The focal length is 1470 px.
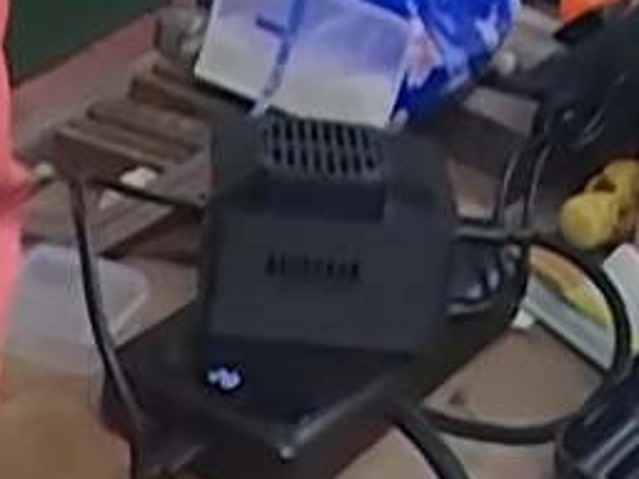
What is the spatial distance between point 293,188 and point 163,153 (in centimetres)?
14.4

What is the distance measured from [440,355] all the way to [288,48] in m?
0.164

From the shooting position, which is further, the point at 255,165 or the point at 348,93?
the point at 348,93

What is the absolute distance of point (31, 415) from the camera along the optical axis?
1.435 ft

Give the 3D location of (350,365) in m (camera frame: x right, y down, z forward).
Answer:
(0.009, 0.037, 0.434)

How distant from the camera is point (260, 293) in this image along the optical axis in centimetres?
43.8

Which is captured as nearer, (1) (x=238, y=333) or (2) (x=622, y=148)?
(1) (x=238, y=333)

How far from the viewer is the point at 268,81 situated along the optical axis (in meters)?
0.569

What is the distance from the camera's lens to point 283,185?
0.429 m

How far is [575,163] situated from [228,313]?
0.664 feet

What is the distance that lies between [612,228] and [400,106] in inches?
3.67

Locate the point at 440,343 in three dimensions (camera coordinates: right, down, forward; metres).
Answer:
(0.037, 0.032, 0.454)

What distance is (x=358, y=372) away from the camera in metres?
0.433

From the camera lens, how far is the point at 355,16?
1.836ft

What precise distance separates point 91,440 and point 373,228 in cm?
10.5

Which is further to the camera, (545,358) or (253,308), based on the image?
(545,358)

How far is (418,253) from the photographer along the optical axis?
0.448 m

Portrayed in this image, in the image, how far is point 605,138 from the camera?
56.8cm

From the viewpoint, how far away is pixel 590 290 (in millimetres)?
511

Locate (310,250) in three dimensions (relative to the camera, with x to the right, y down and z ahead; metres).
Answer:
(-0.003, 0.003, 0.435)

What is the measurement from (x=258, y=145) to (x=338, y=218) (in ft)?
0.108
